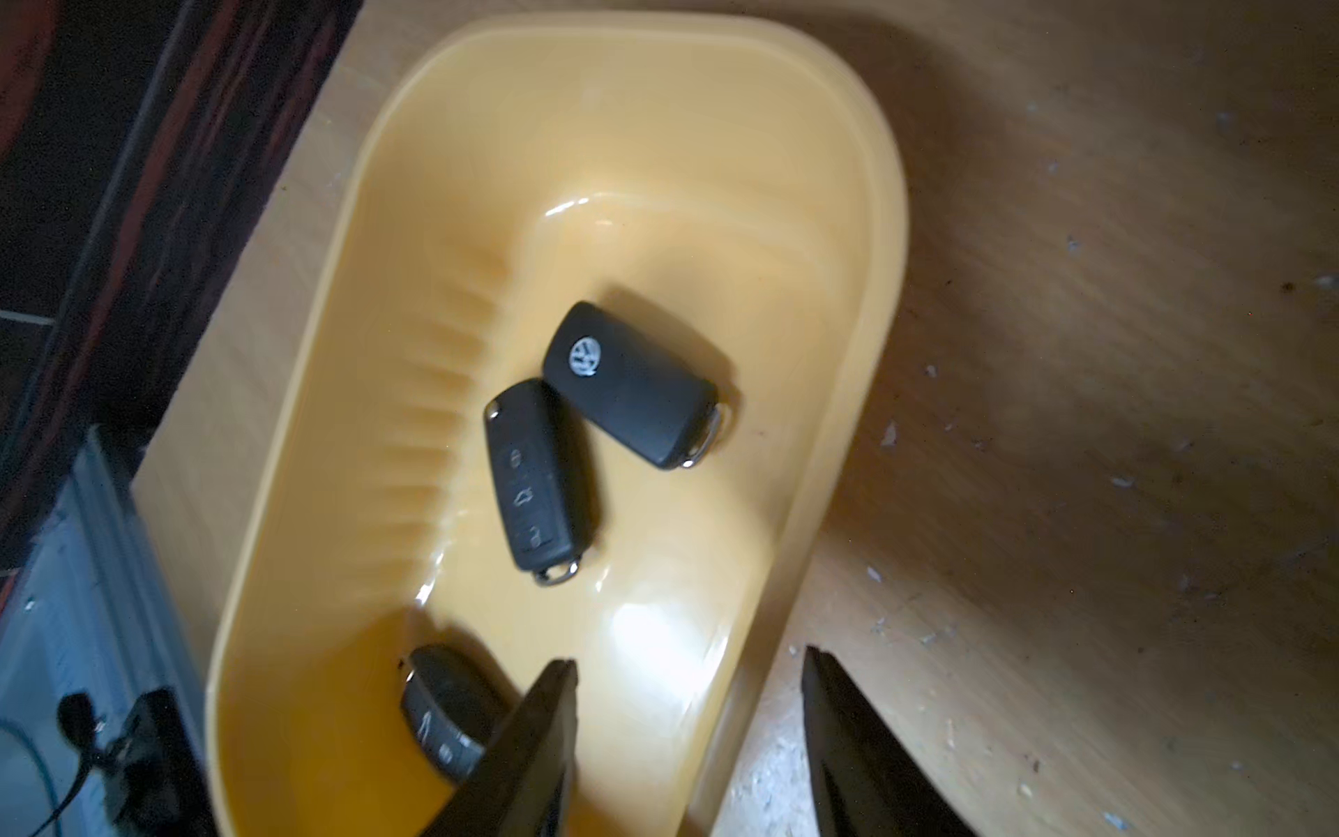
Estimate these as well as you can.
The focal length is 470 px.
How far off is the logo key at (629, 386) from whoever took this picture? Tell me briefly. The camera is 6.1 in from the logo key at (629, 386).
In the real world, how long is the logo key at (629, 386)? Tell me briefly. It comes to about 2.6 in.
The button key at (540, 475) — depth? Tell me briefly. Estimated at 6.5 in.
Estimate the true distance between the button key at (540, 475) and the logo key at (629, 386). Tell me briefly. About 1.8 in.
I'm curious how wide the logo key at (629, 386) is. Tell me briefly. Around 1.3 in across.
